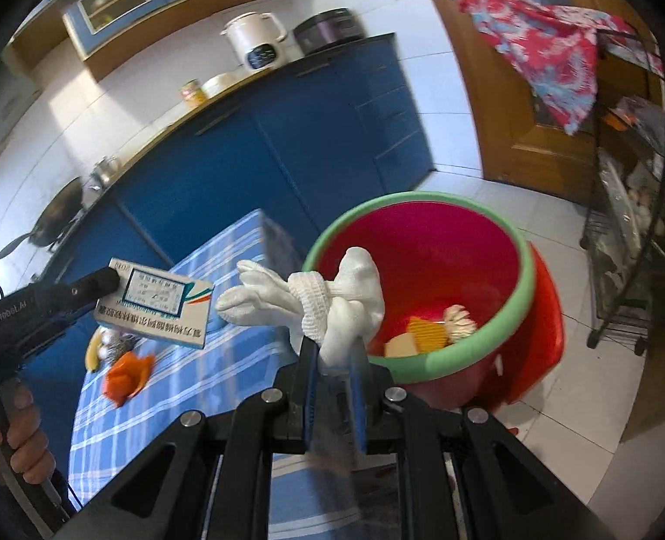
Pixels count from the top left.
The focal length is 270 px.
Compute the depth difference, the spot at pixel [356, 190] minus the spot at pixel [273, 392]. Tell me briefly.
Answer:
Approximately 971 millimeters.
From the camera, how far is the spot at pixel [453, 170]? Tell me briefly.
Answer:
About 1226 millimeters.
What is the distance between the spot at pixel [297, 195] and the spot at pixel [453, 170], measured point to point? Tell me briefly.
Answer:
It comes to 865 millimeters.
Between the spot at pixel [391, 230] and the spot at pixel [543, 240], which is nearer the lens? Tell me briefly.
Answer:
Looks like the spot at pixel [391, 230].
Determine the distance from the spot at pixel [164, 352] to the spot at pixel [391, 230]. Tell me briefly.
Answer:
About 359 millimeters apart.
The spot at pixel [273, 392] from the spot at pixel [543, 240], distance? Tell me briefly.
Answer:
The distance is about 1049 millimeters.
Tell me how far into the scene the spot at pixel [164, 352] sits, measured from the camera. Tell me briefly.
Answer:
Maybe 298 millimeters.
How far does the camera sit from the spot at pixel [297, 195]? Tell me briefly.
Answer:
Looks like 895 millimeters.
